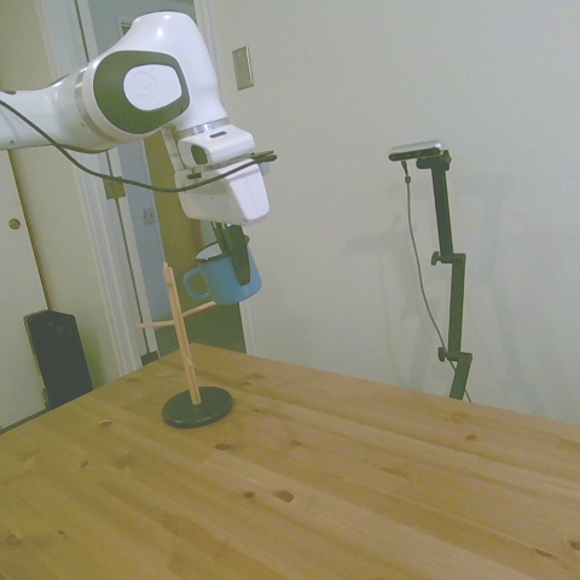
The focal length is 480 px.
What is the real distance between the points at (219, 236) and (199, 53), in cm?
23.1
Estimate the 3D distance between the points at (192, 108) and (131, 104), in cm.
8.9
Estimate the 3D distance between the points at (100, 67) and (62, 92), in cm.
9.2
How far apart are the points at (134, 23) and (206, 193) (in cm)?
20.9
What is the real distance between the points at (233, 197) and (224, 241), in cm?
11.5
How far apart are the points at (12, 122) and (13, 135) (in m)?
0.014
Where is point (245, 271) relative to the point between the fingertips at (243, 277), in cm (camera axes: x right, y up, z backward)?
0.4, 0.8, 1.0
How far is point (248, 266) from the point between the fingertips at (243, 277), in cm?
2.0
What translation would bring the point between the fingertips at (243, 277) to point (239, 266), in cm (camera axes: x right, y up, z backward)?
-0.4, 1.5, 1.9
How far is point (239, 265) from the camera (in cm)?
67.0
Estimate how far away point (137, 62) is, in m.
0.496
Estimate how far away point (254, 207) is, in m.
0.566
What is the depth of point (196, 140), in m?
0.570
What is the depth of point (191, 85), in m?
0.559
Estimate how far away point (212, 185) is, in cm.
61.0
